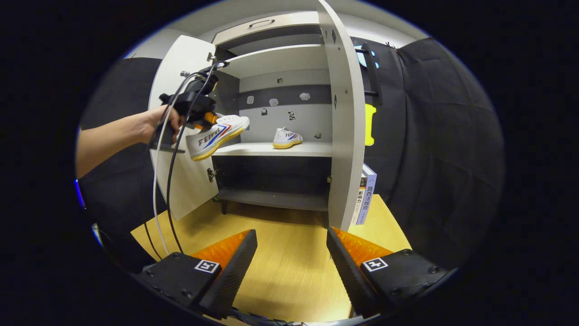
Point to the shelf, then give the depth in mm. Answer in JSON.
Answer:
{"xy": [287, 151], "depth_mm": 437}

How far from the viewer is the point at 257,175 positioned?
748mm

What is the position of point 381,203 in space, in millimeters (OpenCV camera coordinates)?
(467, 216, 610)

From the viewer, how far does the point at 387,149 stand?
818 millimetres

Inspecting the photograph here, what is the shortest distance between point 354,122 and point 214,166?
56.3cm

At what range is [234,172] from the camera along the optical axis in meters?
0.695

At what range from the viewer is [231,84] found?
594mm

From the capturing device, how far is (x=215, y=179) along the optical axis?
54.3 cm

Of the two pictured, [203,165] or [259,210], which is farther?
[259,210]

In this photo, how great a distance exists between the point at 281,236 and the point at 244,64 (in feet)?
2.724

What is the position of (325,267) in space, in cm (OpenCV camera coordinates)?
(10.2, 33.8, 31.7)

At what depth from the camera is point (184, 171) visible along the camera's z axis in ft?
1.266

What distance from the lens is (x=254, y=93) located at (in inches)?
26.14

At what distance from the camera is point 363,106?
131mm

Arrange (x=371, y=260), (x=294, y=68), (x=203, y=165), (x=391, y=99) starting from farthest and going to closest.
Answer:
(x=391, y=99) → (x=294, y=68) → (x=203, y=165) → (x=371, y=260)

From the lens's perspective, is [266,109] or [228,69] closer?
[228,69]

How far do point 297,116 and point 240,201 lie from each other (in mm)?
507

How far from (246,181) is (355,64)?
67.8cm
